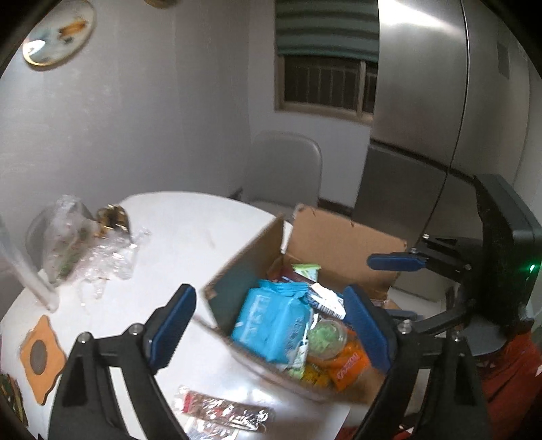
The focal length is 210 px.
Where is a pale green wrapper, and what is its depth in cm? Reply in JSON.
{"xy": [307, 269], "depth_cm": 24.9}
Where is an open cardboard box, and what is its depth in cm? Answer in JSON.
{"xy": [339, 234], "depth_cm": 25.0}
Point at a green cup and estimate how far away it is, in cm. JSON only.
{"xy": [327, 338], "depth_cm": 18.7}
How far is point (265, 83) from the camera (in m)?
1.480
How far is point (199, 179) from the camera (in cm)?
151.3
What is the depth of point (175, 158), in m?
1.234
